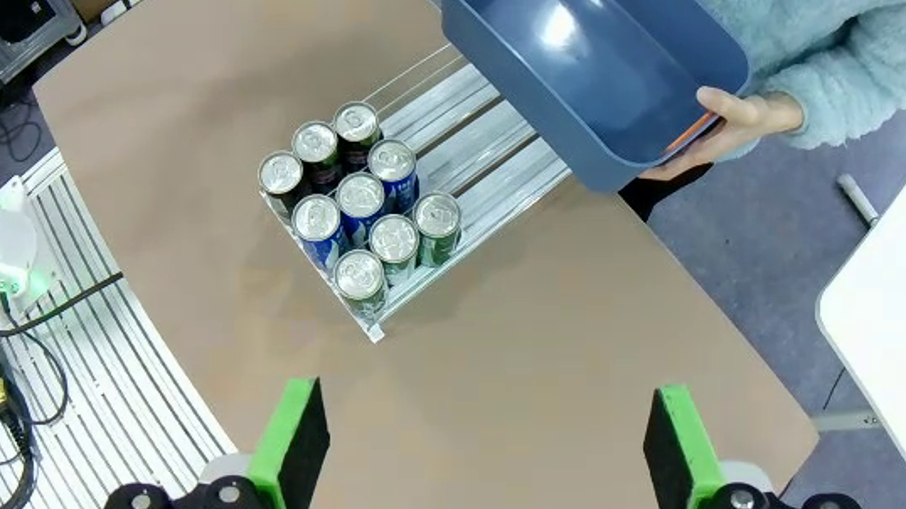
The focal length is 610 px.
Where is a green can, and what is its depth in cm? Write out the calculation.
Pixel: (438, 216)
Edges: (418, 230), (460, 230)
Size in pixels = 460 - 418 = 42 px
Physical size ~ 4.4 cm
Distance = focal length * physical size / size in pixels = 610 * 4.4 / 42 = 63.9 cm
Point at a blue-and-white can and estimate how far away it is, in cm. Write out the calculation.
Pixel: (361, 194)
Edges: (341, 210), (383, 210)
Size in pixels = 383 - 341 = 42 px
Physical size ~ 4.4 cm
Distance = focal length * physical size / size in pixels = 610 * 4.4 / 42 = 63.9 cm
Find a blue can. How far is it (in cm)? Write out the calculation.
Pixel: (315, 219)
Edges: (302, 242), (341, 223)
Size in pixels = sqrt((341 - 302)**2 + (242 - 223)**2) = 43 px
Physical size ~ 4.7 cm
Distance = focal length * physical size / size in pixels = 610 * 4.7 / 43 = 66.7 cm
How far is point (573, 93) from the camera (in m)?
0.605
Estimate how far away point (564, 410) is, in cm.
71.9
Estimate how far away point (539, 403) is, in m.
0.719
